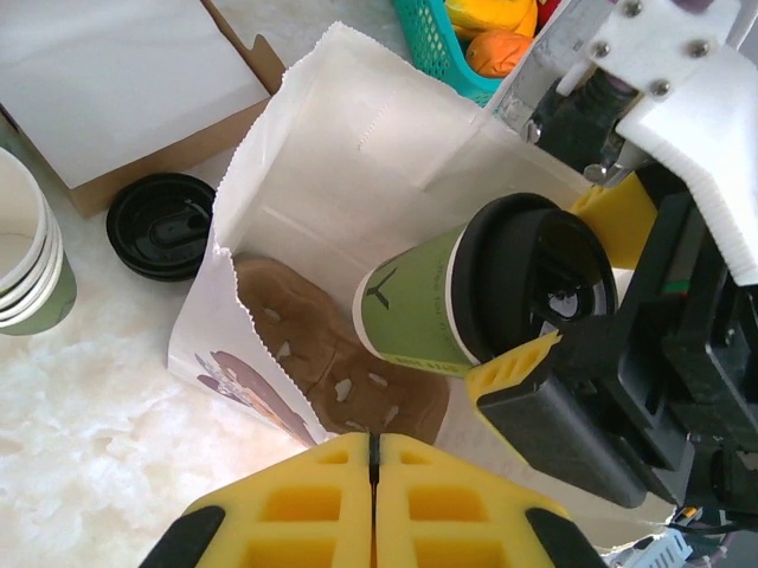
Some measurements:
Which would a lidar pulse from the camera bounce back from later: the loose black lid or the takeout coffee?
The loose black lid.
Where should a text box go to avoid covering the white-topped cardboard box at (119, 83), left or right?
Right.
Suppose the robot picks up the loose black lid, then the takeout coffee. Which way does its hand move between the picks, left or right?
Right.
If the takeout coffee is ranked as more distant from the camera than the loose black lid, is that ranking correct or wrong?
Wrong.
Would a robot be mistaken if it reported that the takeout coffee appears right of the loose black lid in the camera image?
No.
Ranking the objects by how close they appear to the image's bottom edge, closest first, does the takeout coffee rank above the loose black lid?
Yes.
